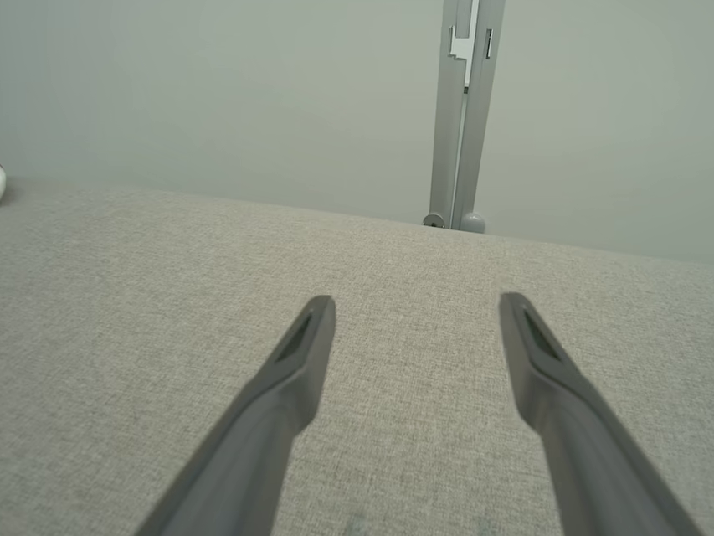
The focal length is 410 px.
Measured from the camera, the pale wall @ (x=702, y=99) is 41 cm away.
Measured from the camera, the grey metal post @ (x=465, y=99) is 49 cm away.
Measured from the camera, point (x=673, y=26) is 39 cm away.
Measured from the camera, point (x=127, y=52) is 61 cm away.
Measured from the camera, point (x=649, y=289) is 27 cm away.
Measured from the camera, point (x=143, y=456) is 17 cm away.
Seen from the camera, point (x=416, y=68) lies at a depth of 49 cm.
